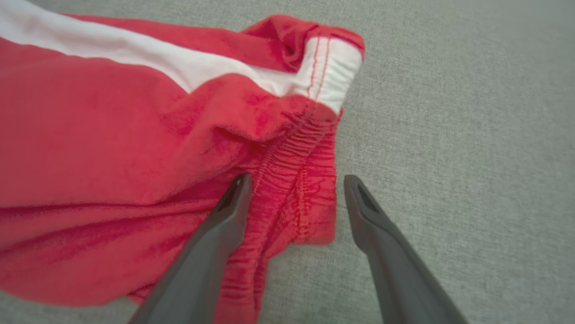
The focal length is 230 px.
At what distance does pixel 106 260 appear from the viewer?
0.097 metres

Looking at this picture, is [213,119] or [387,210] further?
[387,210]

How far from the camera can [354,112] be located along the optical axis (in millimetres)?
135

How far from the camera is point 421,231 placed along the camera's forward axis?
0.369 ft

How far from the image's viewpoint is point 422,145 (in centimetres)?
13.1

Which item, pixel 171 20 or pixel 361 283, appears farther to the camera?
pixel 171 20

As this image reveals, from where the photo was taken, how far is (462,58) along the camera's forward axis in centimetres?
16.5

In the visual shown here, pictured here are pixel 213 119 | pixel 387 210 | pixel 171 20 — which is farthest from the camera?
pixel 171 20

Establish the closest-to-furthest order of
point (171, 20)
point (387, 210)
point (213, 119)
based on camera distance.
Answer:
point (213, 119) < point (387, 210) < point (171, 20)

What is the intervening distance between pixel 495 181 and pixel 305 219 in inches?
4.32

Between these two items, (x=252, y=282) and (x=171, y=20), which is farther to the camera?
(x=171, y=20)

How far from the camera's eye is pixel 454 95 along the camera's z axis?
0.487 feet

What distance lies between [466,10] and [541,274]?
0.211 metres

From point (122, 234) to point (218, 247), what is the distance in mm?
59

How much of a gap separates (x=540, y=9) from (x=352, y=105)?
26.5cm

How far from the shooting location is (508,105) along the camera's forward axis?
15.0cm

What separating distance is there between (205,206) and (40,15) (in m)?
0.154

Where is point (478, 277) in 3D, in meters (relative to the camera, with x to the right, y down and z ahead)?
(0.090, 0.055, 0.107)

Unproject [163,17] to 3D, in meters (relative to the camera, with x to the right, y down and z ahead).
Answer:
(-0.085, -0.099, 0.156)

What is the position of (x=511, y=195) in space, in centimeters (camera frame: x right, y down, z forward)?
(12.4, 1.8, 12.4)

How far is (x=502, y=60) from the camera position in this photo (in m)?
0.170

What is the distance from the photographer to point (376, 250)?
7.2cm

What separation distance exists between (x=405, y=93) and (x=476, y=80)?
60 millimetres
